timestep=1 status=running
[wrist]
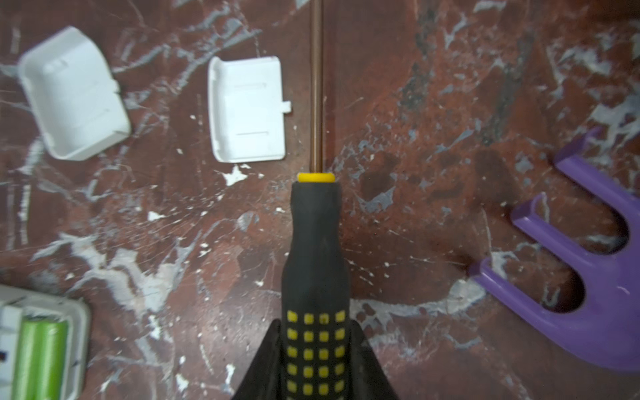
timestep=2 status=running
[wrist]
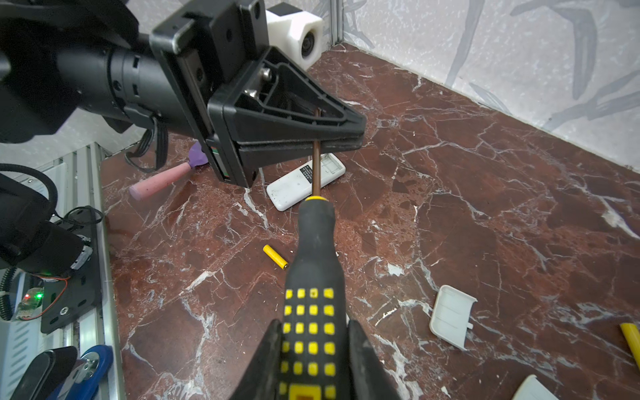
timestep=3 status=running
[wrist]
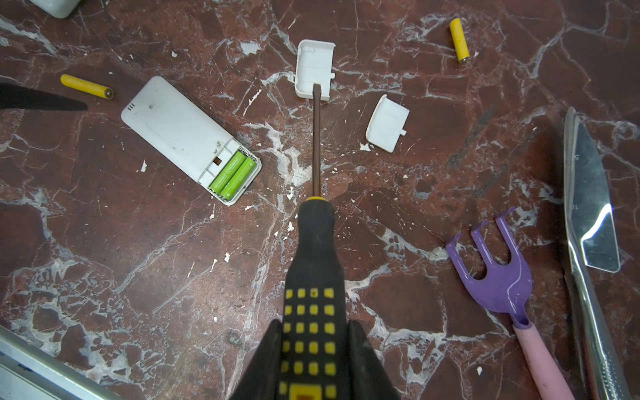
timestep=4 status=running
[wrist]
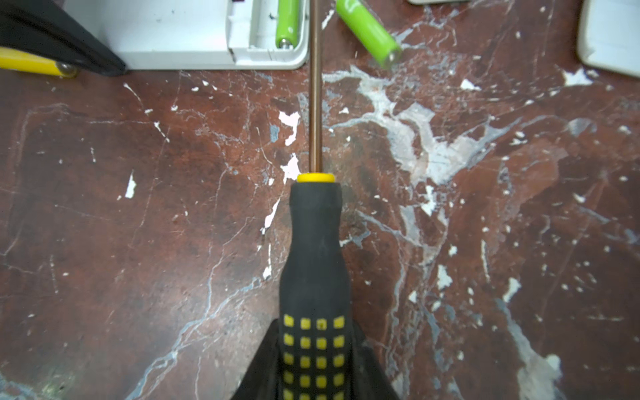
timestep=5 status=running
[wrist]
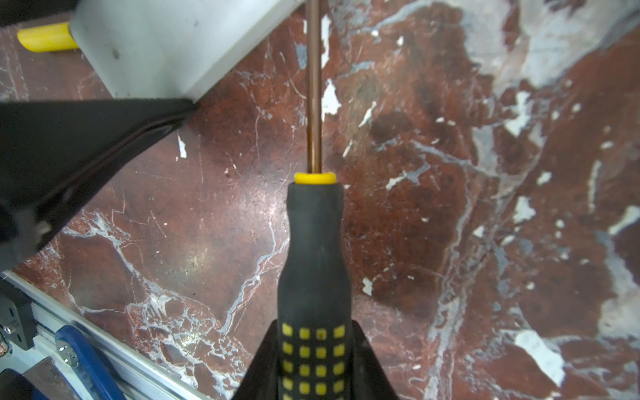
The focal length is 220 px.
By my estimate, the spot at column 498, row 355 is 10.0 cm from the camera.
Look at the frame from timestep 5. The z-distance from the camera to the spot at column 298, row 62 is 9.3 cm.
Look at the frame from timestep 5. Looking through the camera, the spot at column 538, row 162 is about 7.8 cm away.
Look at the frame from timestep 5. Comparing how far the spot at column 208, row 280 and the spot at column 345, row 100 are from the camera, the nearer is the spot at column 345, row 100.
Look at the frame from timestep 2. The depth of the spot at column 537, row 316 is 25.0 cm.
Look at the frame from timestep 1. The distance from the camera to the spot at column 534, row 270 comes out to 10.9 cm.
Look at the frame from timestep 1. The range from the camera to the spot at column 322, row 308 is 7.1 cm.
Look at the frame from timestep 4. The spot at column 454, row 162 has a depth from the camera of 10.6 cm.
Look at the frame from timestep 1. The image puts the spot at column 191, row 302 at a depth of 12.3 cm.
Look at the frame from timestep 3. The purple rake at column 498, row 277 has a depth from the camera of 22.9 cm.
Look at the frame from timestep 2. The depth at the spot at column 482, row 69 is 45.6 cm.
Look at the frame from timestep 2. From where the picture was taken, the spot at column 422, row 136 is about 42.2 cm away.
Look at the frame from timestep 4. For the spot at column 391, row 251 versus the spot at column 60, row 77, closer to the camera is the spot at column 391, row 251.
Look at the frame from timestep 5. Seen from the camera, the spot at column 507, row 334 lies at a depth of 9.6 cm.
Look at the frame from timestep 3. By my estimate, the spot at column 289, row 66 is 24.1 cm from the camera.
